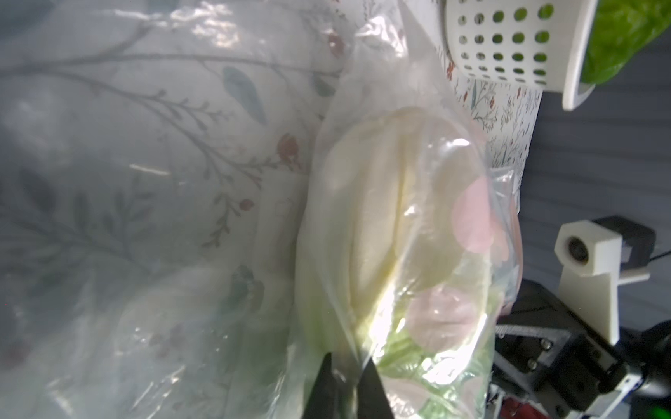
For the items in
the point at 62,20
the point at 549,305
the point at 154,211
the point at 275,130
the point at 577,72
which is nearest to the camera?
the point at 62,20

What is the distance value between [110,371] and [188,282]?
35mm

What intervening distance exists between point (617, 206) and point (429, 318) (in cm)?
69.0

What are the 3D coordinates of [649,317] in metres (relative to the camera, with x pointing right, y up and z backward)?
(0.671, -0.215, -0.521)

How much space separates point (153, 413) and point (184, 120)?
0.108m

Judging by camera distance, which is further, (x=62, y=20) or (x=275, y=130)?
(x=275, y=130)

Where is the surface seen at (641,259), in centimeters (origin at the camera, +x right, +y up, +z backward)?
(22.2, -3.4, -17.8)

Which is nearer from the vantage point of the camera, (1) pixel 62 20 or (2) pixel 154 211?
(1) pixel 62 20

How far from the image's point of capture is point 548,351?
193 millimetres

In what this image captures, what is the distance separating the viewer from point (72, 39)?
2.72 inches

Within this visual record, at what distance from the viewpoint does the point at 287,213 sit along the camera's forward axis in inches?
5.11

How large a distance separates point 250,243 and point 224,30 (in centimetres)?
7.6

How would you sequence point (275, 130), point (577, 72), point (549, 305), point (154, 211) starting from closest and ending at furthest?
1. point (154, 211)
2. point (275, 130)
3. point (577, 72)
4. point (549, 305)

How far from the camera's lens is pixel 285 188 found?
0.126 meters

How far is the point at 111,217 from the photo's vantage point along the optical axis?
0.082m

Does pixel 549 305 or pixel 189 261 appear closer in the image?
pixel 189 261

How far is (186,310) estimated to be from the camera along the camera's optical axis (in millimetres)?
105

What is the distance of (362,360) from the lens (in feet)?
0.266

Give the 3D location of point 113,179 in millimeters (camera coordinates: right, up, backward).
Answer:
(-66, 8, -81)

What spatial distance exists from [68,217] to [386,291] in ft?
0.315

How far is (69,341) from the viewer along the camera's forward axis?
82mm

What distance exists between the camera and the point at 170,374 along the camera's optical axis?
0.349ft

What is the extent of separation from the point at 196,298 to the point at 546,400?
263 millimetres
